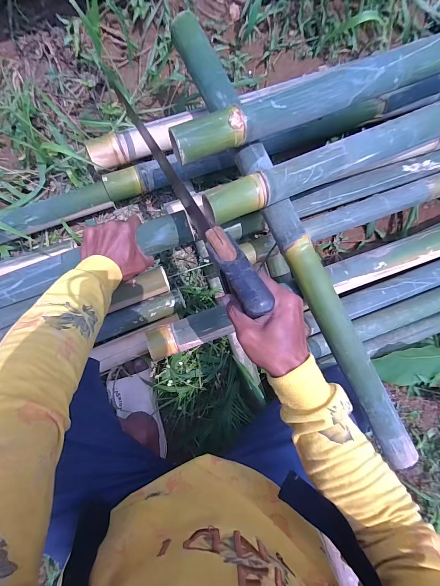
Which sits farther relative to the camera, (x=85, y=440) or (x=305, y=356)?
(x=85, y=440)

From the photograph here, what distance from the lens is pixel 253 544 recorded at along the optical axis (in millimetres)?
228

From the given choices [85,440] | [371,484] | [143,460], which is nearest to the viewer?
[371,484]

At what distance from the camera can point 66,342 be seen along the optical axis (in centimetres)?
30.6

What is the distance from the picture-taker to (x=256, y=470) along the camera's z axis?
1.337 feet

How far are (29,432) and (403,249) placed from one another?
0.643 meters

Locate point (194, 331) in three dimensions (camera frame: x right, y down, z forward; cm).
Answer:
(-4.6, 7.4, 50.0)

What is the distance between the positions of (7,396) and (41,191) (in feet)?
1.816

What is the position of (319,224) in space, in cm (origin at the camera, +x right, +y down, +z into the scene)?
(20.0, -12.8, 63.5)

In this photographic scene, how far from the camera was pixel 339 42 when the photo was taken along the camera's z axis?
0.763 metres

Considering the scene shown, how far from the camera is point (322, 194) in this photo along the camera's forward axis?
0.638 metres

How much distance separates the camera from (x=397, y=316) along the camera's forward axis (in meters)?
0.627

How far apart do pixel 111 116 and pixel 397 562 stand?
0.852 metres

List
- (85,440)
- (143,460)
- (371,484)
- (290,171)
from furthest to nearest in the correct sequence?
1. (290,171)
2. (143,460)
3. (85,440)
4. (371,484)

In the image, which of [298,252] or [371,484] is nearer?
[371,484]

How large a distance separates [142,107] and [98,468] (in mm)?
723

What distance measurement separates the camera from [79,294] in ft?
1.200

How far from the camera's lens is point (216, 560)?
0.635 feet

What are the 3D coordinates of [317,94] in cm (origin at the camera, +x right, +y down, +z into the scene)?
(14.4, -28.9, 50.1)

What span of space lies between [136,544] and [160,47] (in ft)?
2.892

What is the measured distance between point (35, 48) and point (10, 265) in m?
0.464

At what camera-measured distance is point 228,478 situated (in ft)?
1.208

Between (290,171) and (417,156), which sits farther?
(417,156)
